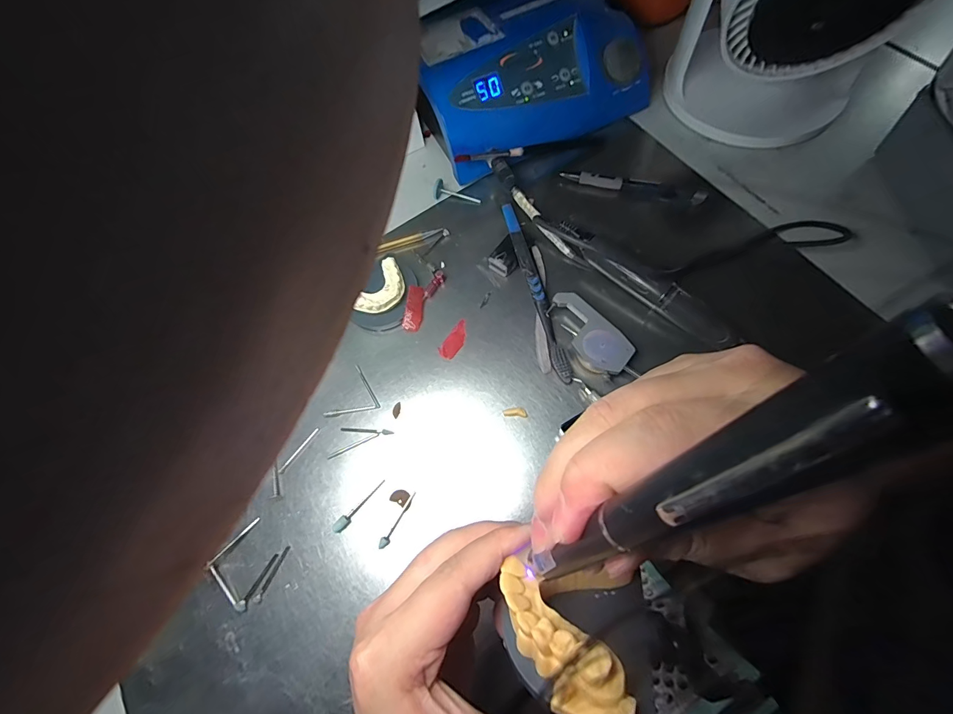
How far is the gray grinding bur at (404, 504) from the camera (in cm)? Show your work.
Opposite edges: (408, 492), (378, 547)
Actual size parallel to the image plane ~ 4.6 cm
Size in pixels = sqrt((408 - 378)**2 + (547 - 492)**2) = 63 px
Focal length ~ 400 px
Depth = focal length * actual size / size in pixels = 400 * 4.6 / 63 = 29.2 cm
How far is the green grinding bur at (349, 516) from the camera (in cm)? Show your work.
Opposite edges: (333, 532), (385, 480)
Actual size parallel to the image plane ~ 5.4 cm
Size in pixels = sqrt((385 - 333)**2 + (532 - 480)**2) = 74 px
Depth = focal length * actual size / size in pixels = 400 * 5.4 / 74 = 29.2 cm
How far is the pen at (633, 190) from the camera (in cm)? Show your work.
Opposite edges: (559, 175), (707, 198)
Actual size parallel to the image plane ~ 14.5 cm
Size in pixels = sqrt((707 - 559)**2 + (198 - 175)**2) = 150 px
Depth = focal length * actual size / size in pixels = 400 * 14.5 / 150 = 38.7 cm
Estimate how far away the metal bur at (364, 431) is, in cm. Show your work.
Opposite edges: (340, 430), (393, 432)
Actual size parallel to the image plane ~ 4.2 cm
Size in pixels = sqrt((393 - 340)**2 + (432 - 430)**2) = 53 px
Depth = focal length * actual size / size in pixels = 400 * 4.2 / 53 = 31.7 cm
